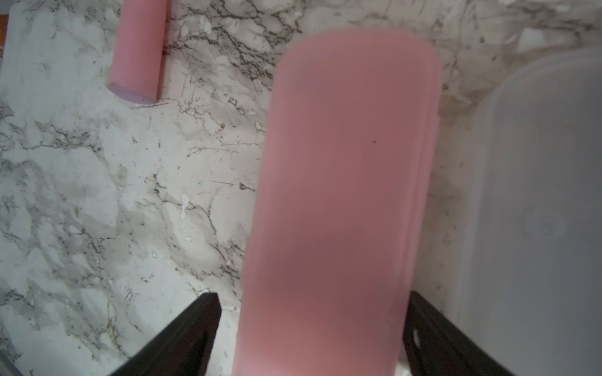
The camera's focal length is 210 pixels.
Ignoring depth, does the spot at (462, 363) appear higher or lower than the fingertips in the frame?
In the frame, the spot at (462, 363) appears lower than the fingertips.
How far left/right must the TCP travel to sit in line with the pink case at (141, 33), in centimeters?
Around 10.3 cm to the left.
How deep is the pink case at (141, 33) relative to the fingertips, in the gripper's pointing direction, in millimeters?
Approximately 95 mm.
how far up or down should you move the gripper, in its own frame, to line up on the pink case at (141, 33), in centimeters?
You'd move 11.0 cm up.
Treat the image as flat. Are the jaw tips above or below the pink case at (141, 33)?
The jaw tips appear below the pink case at (141, 33) in the image.
